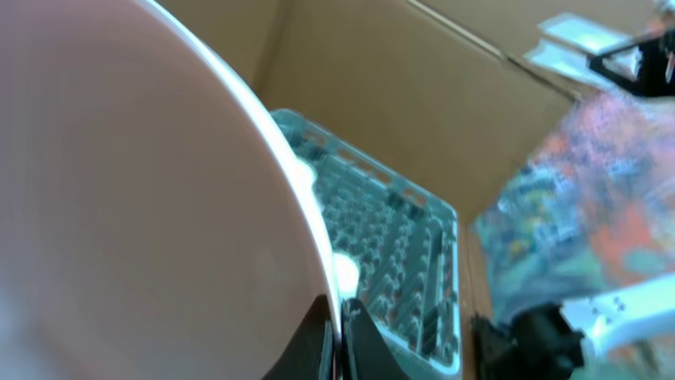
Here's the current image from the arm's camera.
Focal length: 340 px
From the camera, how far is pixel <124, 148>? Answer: 108 millimetres.
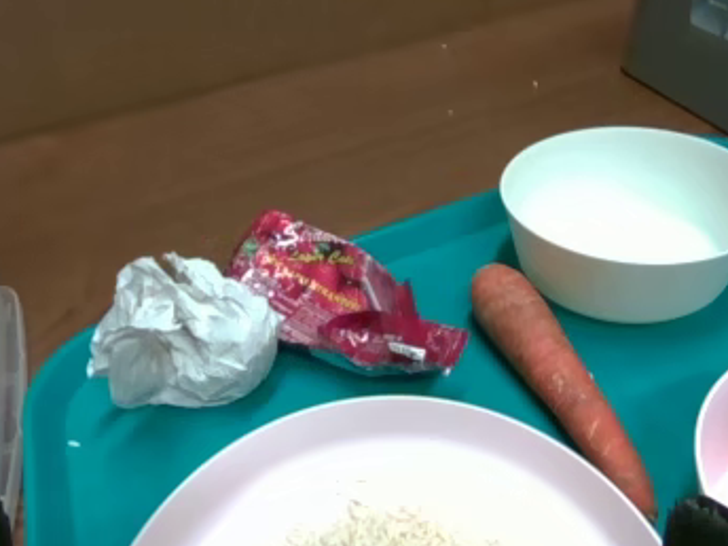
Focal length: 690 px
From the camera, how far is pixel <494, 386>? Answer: 302 millimetres.
